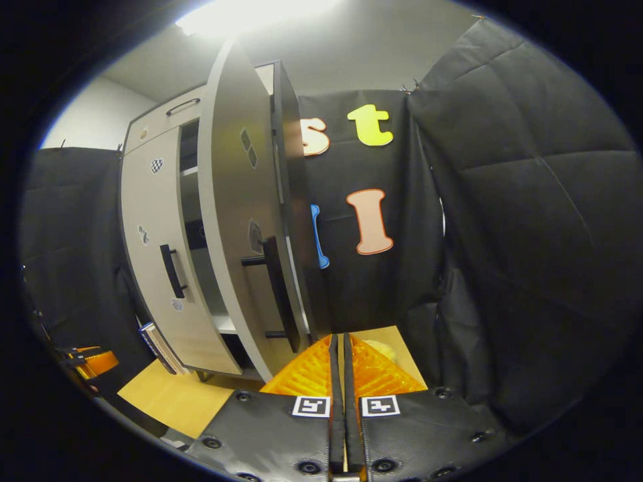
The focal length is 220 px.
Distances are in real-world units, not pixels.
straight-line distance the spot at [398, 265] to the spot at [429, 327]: 40.3 cm
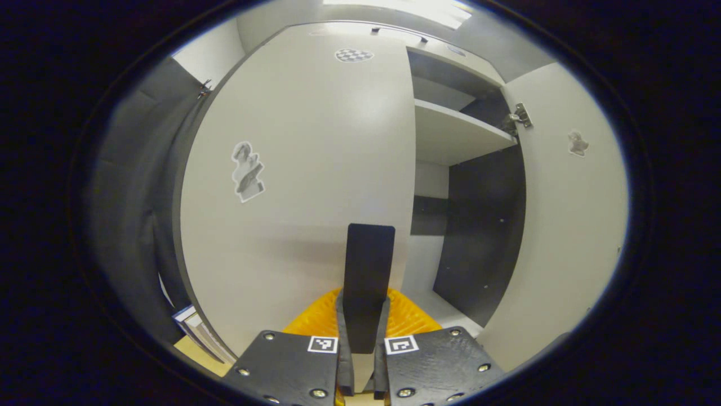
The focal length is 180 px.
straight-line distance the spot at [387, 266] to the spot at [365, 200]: 6.9 cm
